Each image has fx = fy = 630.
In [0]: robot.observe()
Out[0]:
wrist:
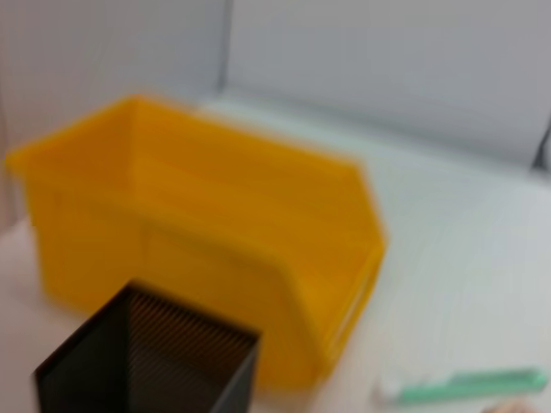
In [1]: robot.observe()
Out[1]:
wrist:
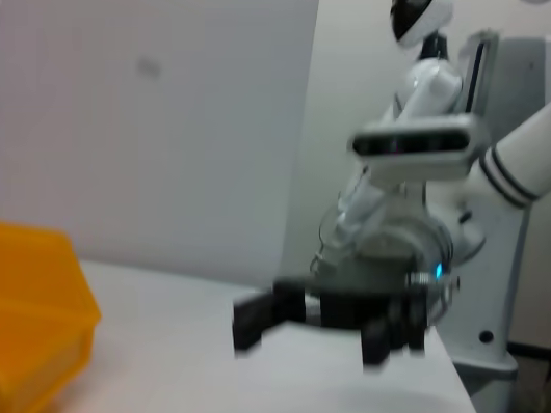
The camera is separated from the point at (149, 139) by 833 millimetres.
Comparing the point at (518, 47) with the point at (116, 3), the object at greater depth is the point at (518, 47).
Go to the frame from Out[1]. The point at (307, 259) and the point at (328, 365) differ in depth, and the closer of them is the point at (328, 365).
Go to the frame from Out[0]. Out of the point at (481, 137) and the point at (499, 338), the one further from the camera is the point at (481, 137).
